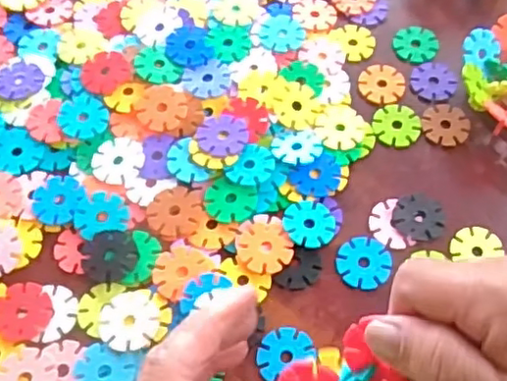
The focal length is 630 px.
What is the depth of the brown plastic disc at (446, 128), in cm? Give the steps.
Edge pixels: (421, 125), (471, 125)
Real span ≈ 3.3 cm
Span in the image = 471 − 421 = 50 px
Depth = focal length × real span / span in the image = 630 × 3.3 / 50 = 41.6 cm
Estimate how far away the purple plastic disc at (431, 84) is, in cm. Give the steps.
Edge pixels: (409, 82), (459, 82)
Real span ≈ 3.5 cm
Span in the image = 459 − 409 = 50 px
Depth = focal length × real span / span in the image = 630 × 3.5 / 50 = 44.1 cm
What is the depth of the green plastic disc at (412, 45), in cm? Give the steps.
Edge pixels: (391, 45), (439, 45)
Real span ≈ 3.4 cm
Span in the image = 439 − 391 = 48 px
Depth = focal length × real span / span in the image = 630 × 3.4 / 48 = 44.6 cm
